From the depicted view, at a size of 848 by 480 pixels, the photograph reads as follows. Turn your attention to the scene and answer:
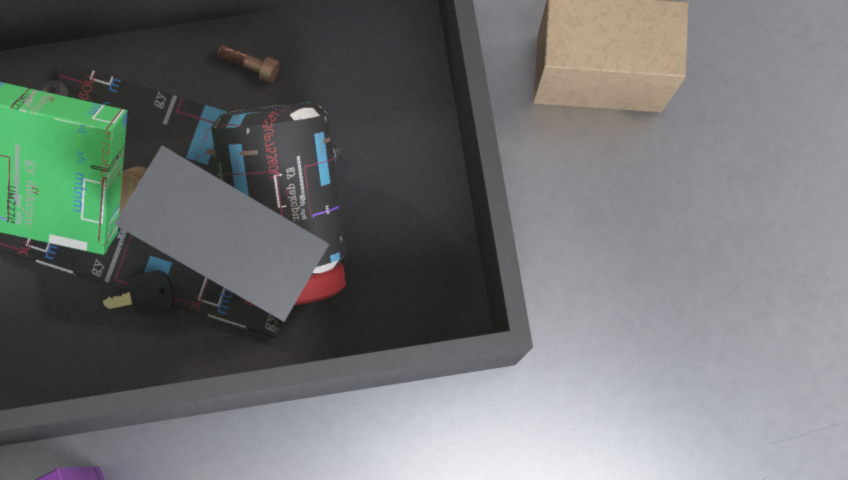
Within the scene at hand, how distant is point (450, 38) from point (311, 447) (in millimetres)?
260

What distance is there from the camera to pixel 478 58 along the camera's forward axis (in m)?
0.613

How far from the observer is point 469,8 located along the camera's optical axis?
618 millimetres

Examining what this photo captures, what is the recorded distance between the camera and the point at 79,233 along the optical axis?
0.657 m

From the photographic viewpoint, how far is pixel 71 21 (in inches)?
27.95

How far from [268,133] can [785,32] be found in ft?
1.146

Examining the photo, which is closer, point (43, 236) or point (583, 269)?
point (43, 236)

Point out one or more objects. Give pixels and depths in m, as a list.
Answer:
- key [146, 294]: 0.694 m
- block [221, 233]: 0.572 m

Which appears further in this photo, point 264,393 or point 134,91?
point 134,91

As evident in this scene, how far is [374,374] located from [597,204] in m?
0.206

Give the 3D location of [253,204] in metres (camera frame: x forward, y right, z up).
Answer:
(0.576, -0.086, 0.018)

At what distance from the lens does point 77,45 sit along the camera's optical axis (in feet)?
2.421

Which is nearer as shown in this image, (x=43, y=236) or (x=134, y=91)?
(x=43, y=236)

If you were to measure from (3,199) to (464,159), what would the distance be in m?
0.275

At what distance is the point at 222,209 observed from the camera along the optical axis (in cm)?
57.2

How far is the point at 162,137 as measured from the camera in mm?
716

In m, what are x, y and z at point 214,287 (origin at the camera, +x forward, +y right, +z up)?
(0.698, -0.128, -0.029)

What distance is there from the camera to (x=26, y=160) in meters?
0.636
